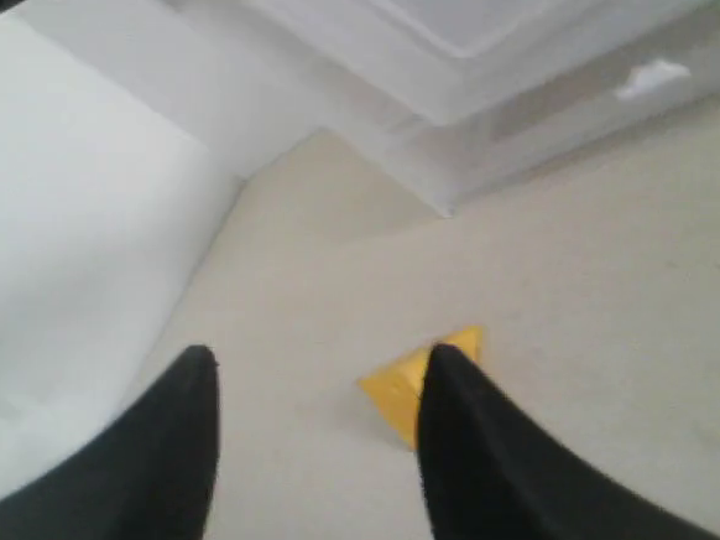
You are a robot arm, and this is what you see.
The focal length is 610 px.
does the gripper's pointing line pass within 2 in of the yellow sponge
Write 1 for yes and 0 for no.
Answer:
0
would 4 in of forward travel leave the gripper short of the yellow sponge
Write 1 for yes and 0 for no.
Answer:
1
